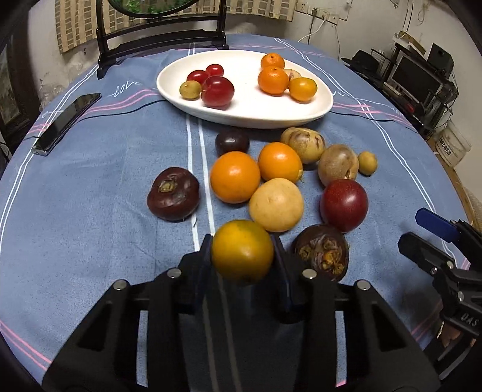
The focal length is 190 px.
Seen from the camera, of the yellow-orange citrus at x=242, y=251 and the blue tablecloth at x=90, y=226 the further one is the blue tablecloth.
